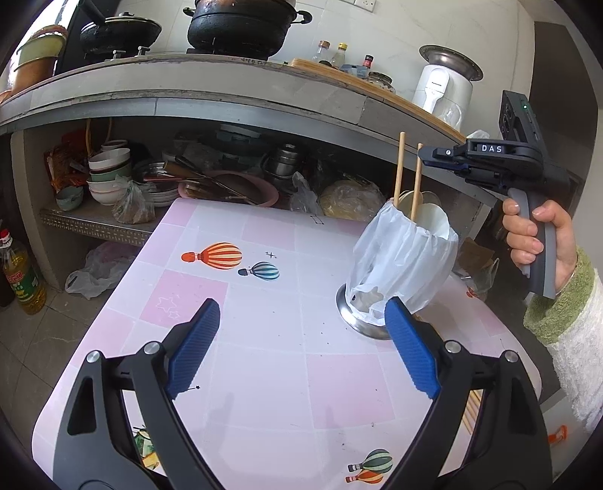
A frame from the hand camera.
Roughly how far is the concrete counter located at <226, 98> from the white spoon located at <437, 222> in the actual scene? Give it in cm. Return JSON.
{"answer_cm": 36.2}

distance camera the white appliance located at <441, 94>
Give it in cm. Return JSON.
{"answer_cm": 55.8}

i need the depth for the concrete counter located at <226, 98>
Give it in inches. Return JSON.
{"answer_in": 11.9}

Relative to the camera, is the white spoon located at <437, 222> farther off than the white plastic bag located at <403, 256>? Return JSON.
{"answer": true}

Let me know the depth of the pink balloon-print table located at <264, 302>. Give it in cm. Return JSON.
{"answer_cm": 29.5}

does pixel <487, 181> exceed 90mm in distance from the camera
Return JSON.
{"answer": true}

